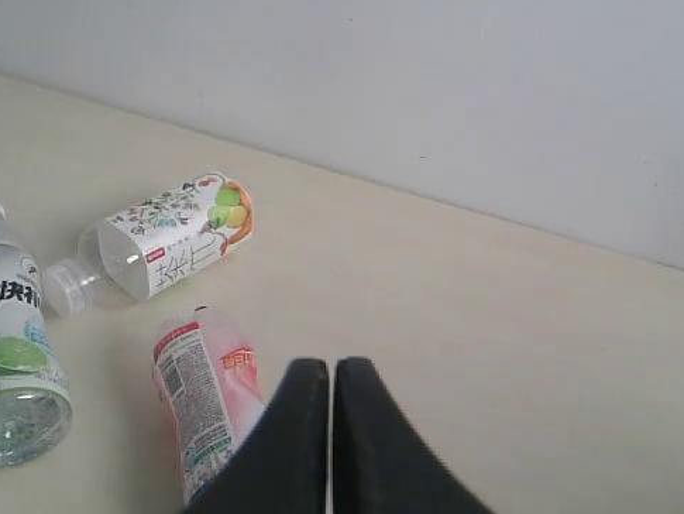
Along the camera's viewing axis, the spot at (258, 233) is 63.1cm out.
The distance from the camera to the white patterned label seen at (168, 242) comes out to 52.9cm.
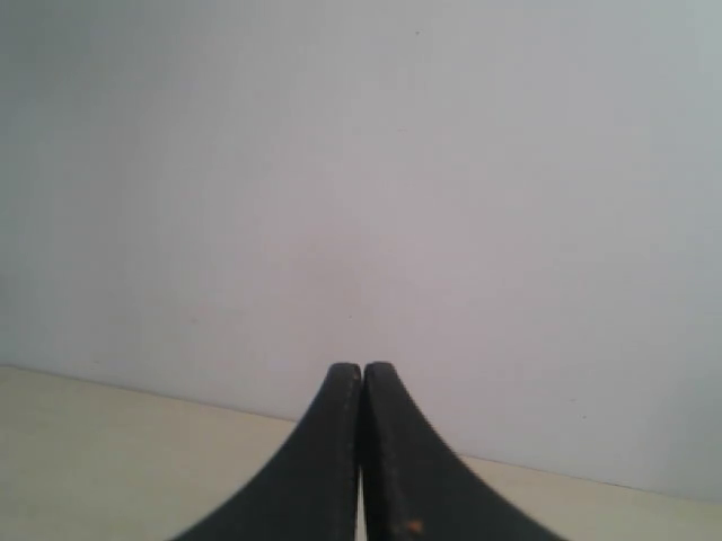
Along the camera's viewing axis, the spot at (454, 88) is 61.8cm out.
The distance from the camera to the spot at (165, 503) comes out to 58.0cm.
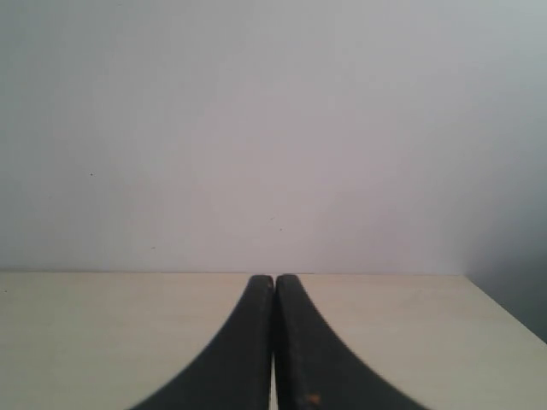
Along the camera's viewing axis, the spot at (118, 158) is 63.2cm out.
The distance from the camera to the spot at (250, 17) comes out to 57.9cm.
